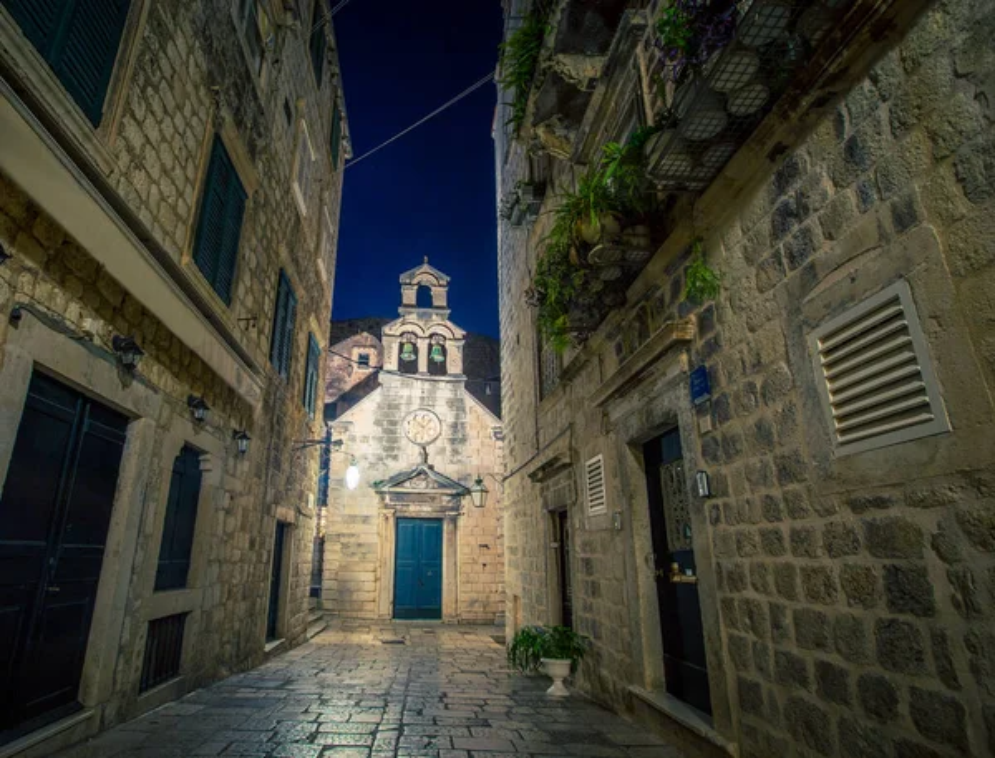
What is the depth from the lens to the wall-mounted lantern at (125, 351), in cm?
401.2
